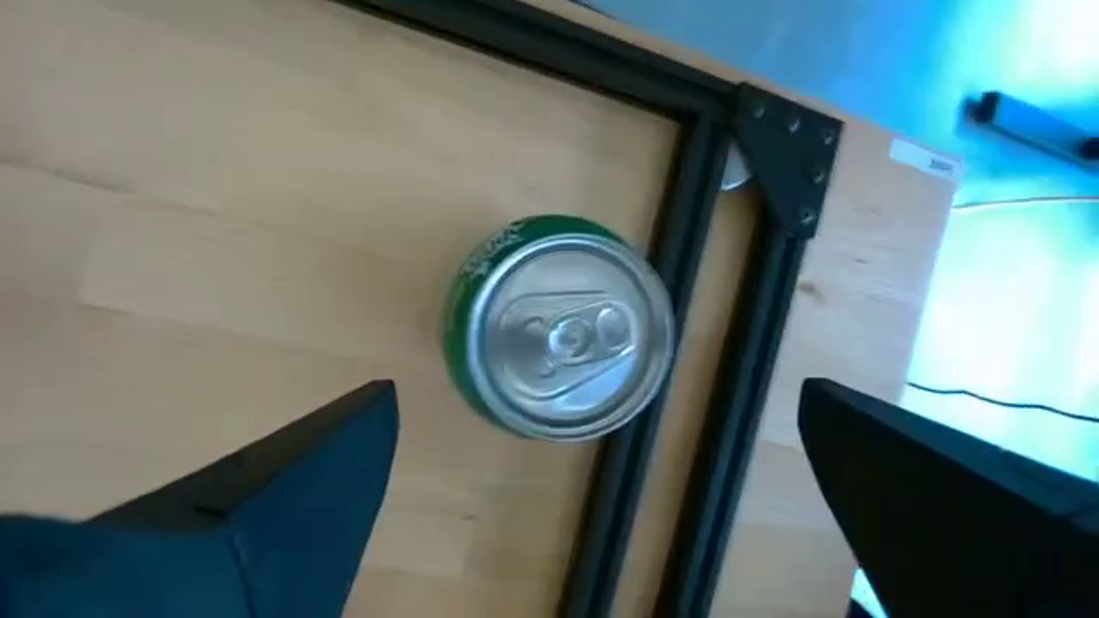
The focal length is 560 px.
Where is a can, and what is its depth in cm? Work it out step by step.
Pixel: (558, 325)
Opposite edges: (443, 327), (673, 327)
Size in the image = 673 - 443 = 230 px
True size: about 6.5 cm
Depth = focal length * true size / size in the image = 560 * 6.5 / 230 = 15.8 cm
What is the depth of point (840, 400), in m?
0.094
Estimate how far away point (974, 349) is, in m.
1.359
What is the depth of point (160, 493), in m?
0.063
